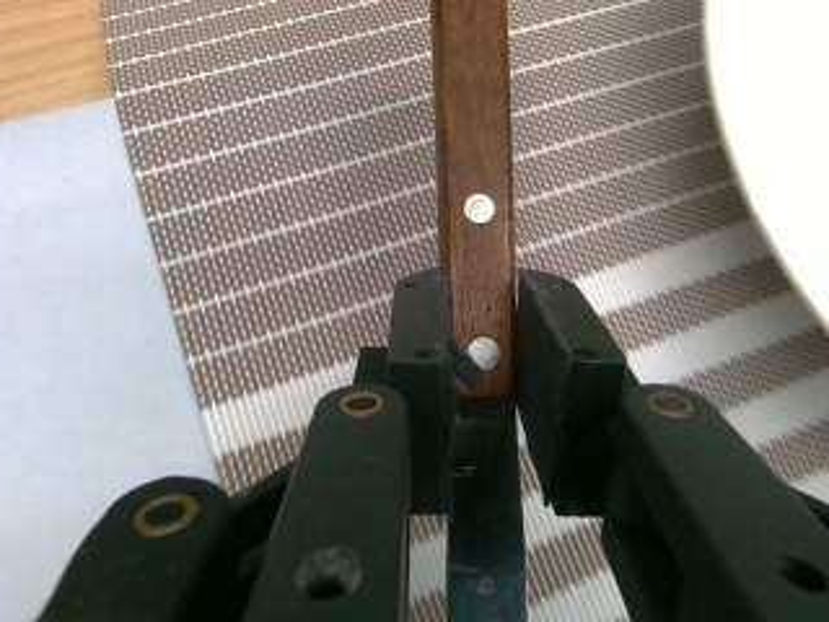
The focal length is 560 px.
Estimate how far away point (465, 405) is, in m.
0.098
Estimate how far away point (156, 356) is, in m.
0.135
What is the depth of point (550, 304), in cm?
9.0
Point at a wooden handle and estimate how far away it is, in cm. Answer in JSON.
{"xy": [483, 55], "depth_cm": 10.4}
